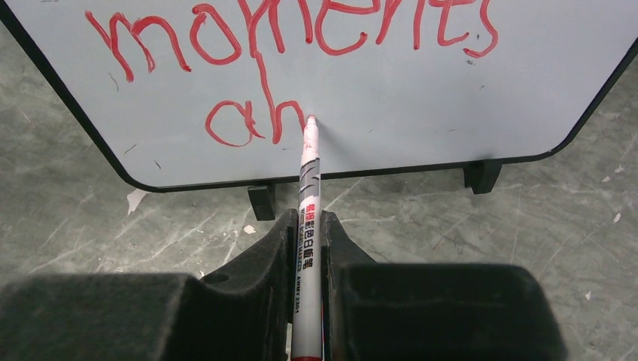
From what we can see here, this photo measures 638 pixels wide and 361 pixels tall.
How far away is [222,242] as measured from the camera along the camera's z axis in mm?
240

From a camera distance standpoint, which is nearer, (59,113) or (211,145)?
(211,145)

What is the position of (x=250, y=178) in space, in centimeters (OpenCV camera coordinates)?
(-4.8, 0.0, 21.2)

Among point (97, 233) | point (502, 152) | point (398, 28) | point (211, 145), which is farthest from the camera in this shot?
point (97, 233)

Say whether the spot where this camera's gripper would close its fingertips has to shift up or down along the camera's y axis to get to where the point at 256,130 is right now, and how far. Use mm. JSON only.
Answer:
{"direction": "up", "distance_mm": 46}

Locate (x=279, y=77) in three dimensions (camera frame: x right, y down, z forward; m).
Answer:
(-0.022, -0.050, 0.158)

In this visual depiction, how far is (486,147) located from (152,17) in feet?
0.642

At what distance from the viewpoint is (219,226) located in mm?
241

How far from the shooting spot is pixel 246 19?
137 mm

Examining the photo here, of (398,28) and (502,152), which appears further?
(502,152)

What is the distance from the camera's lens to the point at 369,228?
247 millimetres

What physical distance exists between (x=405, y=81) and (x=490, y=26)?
1.73 inches

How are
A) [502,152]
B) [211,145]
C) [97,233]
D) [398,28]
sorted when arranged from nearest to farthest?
[398,28], [211,145], [502,152], [97,233]

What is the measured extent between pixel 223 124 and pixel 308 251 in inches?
3.62

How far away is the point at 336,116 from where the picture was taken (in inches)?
7.09

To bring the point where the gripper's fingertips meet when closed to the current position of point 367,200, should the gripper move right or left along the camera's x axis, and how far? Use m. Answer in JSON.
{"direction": "right", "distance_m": 0.038}

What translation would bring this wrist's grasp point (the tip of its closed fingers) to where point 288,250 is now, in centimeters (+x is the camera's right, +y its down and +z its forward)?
(-0.7, 0.6, -3.9)

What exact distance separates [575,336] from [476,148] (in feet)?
0.571

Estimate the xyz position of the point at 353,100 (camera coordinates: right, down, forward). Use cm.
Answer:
(1.5, -4.2, 17.2)

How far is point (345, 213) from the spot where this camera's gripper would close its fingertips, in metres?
0.100

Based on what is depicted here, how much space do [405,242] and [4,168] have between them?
30.0cm

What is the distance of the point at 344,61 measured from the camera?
0.155 metres

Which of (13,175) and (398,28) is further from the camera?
(13,175)

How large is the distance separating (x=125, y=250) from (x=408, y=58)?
0.229 metres

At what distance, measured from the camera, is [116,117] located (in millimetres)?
168

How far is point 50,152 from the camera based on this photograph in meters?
0.239

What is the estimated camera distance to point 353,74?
161 millimetres
